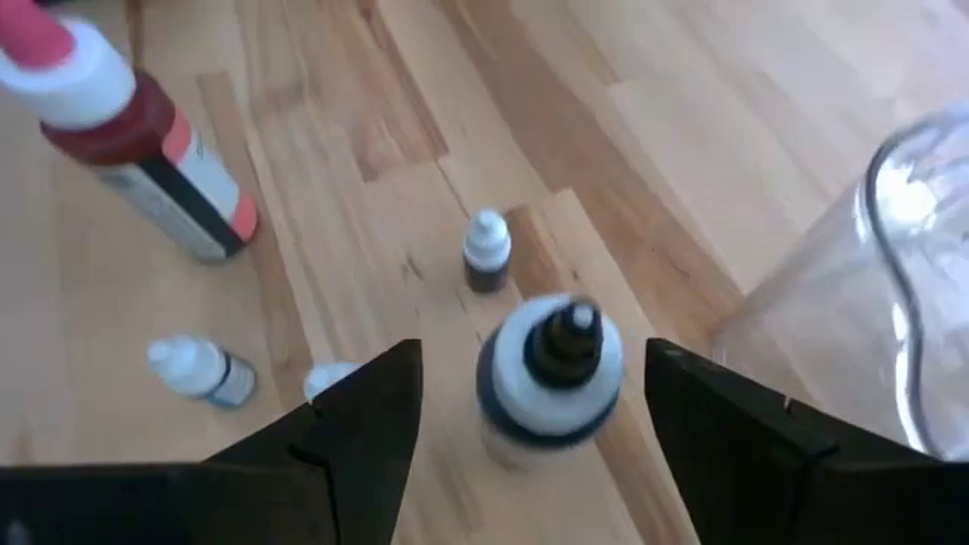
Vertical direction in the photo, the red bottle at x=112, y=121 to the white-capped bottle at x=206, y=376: down.
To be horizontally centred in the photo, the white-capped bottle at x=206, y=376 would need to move right.
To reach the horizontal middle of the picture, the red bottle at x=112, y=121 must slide right.
